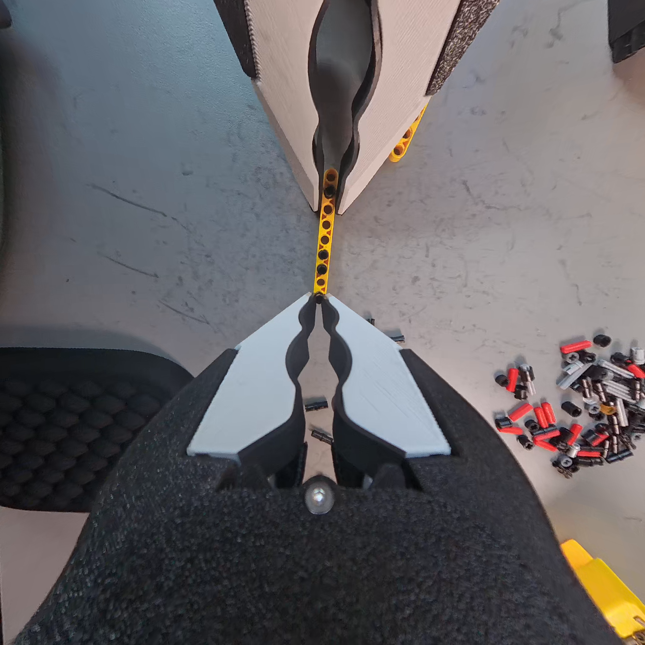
(1) checking depth order, the spot at (512, 400) or the spot at (504, 71) nearer the camera?
Solution: the spot at (504, 71)
(2) The spot at (626, 398) — depth? A rough figure will do.
Solution: roughly 18cm
(3) From the camera, how far is the spot at (498, 186)? A rough figure will do.
Solution: roughly 15cm
(4) Need depth of the spot at (582, 233) from the camera. A rough figure will do.
Solution: roughly 16cm
(5) Is the spot at (9, 458) or is the spot at (503, 29) the farther one from the camera?
Solution: the spot at (9, 458)
(6) Next, the distance between the spot at (626, 398) and the spot at (498, 186). A rough figure will do.
Solution: roughly 17cm
(7) Calculate the distance from the spot at (512, 400) to the spot at (503, 29). A rough figure will do.
Solution: roughly 21cm
